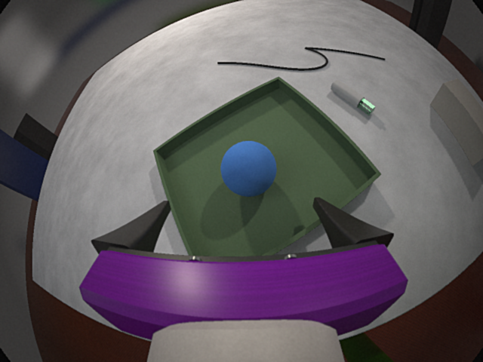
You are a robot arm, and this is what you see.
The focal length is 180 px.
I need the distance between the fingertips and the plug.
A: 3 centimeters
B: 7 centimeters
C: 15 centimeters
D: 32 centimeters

C

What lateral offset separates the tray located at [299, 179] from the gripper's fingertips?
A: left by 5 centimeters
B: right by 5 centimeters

B

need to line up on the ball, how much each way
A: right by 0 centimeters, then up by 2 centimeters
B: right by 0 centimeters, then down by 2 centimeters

A

